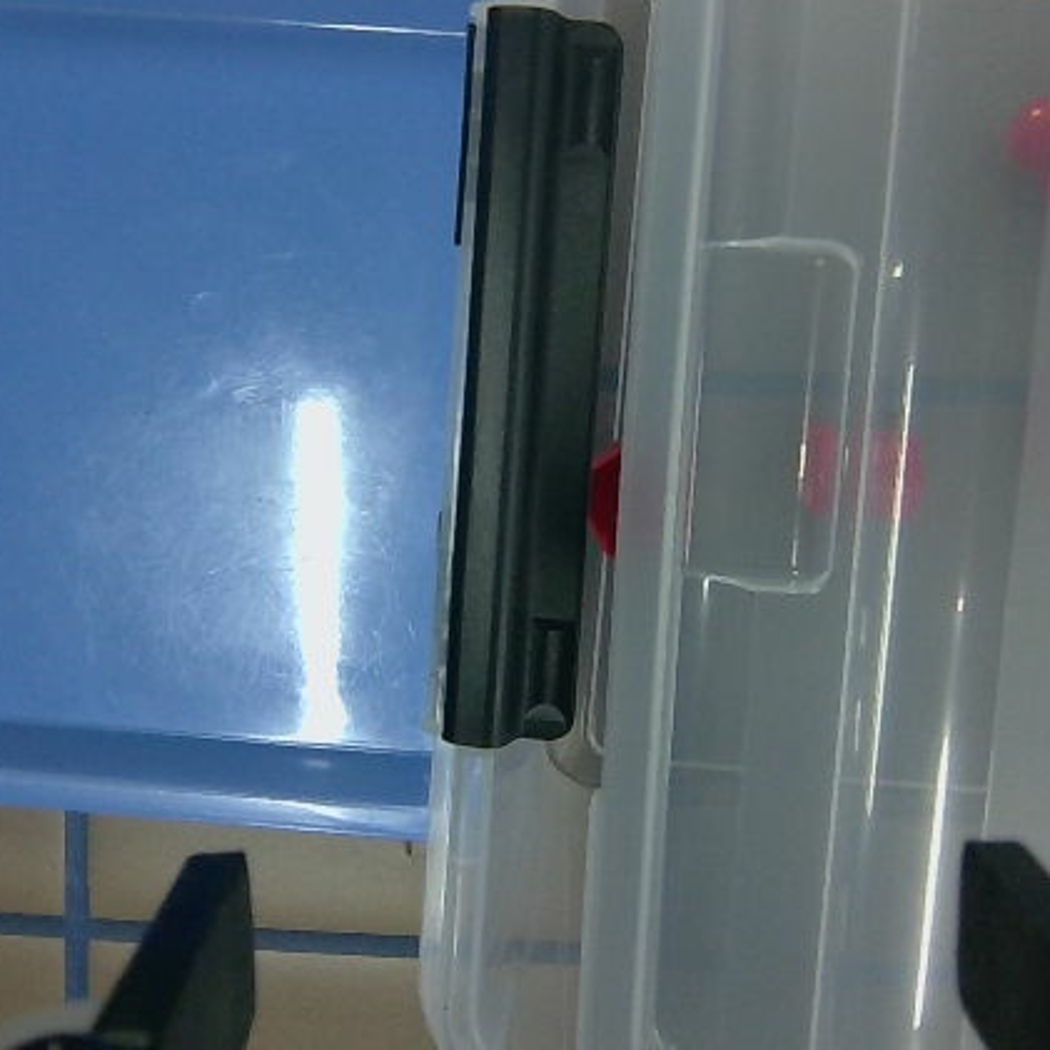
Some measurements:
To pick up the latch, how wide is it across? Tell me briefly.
About 3.4 centimeters across.
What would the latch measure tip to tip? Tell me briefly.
Maybe 17.5 centimeters.
